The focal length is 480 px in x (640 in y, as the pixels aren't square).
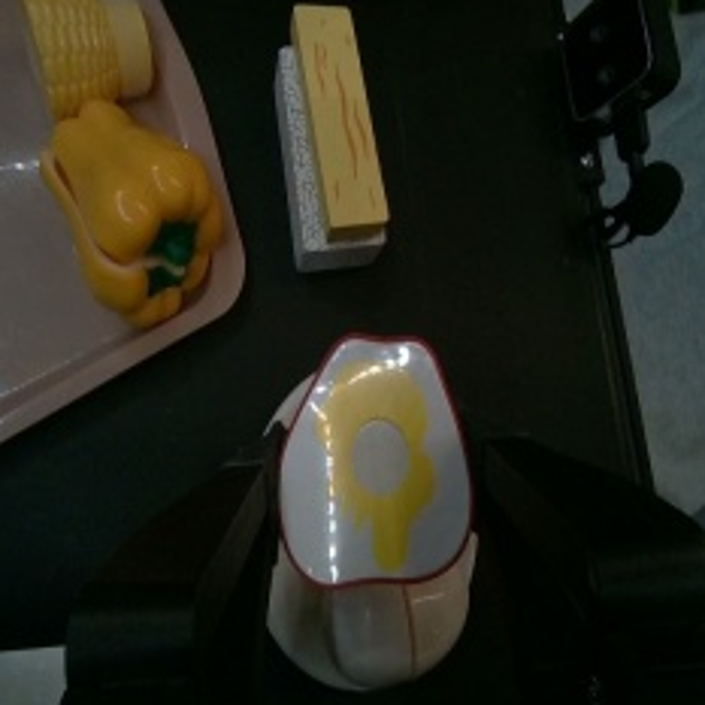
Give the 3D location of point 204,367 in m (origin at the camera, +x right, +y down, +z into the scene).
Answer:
(-0.082, 0.006, 0.264)

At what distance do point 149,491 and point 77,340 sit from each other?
0.224 ft

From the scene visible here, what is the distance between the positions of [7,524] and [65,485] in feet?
0.089

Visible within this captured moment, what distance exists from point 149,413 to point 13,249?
8.9 centimetres

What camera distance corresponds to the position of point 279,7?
312mm

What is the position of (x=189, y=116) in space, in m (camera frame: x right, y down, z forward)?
(-0.091, -0.099, 0.267)

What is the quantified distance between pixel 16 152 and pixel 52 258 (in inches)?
1.77

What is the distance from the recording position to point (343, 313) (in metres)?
0.292

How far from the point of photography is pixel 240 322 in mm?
273

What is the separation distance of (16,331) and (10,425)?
0.036m

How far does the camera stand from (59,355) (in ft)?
0.781

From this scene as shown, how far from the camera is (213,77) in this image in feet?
0.955

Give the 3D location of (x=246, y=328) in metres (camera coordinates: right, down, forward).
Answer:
(-0.061, -0.010, 0.274)

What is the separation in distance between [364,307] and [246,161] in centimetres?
9.7

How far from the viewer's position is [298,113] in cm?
27.0

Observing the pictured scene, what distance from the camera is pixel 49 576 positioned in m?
0.230

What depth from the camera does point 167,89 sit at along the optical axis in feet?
0.869

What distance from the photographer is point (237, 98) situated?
0.293 metres
